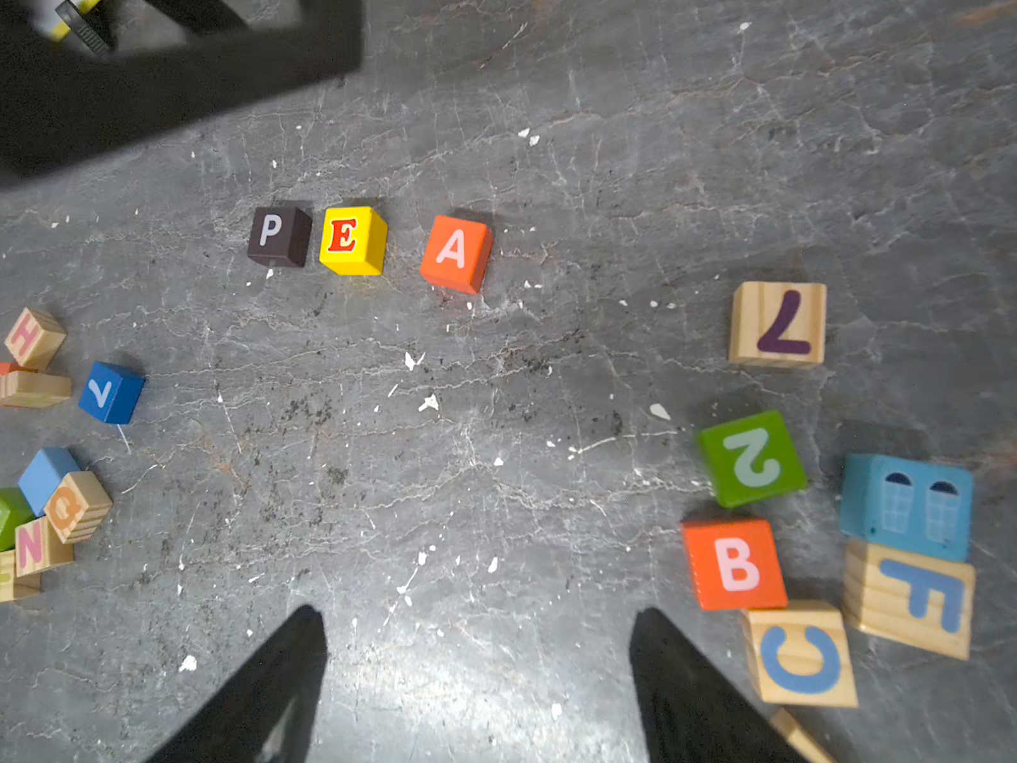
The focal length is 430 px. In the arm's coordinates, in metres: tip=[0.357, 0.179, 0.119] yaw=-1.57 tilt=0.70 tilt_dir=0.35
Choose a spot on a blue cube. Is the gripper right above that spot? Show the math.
Blue cube: at (906, 501)
Where the gripper would land: (549, 544)
Error right in the picture ≈ 0.127 m
Error up in the picture ≈ 0.023 m
Picture right, in the arm's axes = (cos(yaw), sin(yaw)) = (cos(-1.57), sin(-1.57)) = (0.001, -1.000)
Picture up, in the arm's axes = (-sin(yaw), cos(yaw)) = (1.000, 0.001)
Move = error right × picture right + error up × picture up = 0.127 × (0.001, -1.000) + 0.023 × (1.000, 0.001) = (0.023, -0.127) m
Goal = tip + move = (0.357, 0.179) + (0.023, -0.127) = (0.380, 0.052) m
Length of the move = √(0.023² + (-0.127)²) = 0.129 m
Lined up (within 0.02 m)? 0.129 ≥ 0.02, so no
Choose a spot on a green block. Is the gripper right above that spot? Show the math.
Green block: at (754, 465)
Where the gripper would land: (549, 544)
Error right in the picture ≈ 0.082 m
Error up in the picture ≈ 0.034 m
Picture right, in the arm's axes = (cos(yaw), sin(yaw)) = (cos(-1.57), sin(-1.57)) = (0.001, -1.000)
Picture up, in the arm's axes = (-sin(yaw), cos(yaw)) = (1.000, 0.001)
Move = error right × picture right + error up × picture up = 0.082 × (0.001, -1.000) + 0.034 × (1.000, 0.001) = (0.034, -0.082) m
Goal = tip + move = (0.357, 0.179) + (0.034, -0.082) = (0.391, 0.097) m
Length of the move = √(0.034² + (-0.082)²) = 0.089 m
Lined up (within 0.02 m)? 0.089 ≥ 0.02, so no
